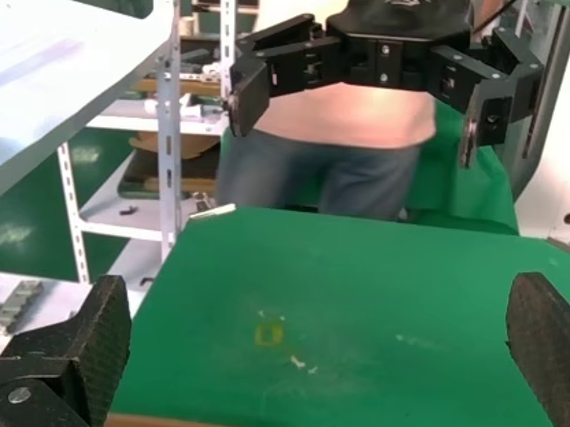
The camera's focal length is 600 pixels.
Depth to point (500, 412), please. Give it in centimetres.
59.8 cm
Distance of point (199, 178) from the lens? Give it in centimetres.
163.4 cm
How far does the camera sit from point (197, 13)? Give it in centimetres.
244.9 cm
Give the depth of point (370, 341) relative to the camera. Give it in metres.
0.683 m
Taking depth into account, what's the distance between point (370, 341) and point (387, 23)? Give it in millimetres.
442 mm
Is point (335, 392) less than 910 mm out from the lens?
yes
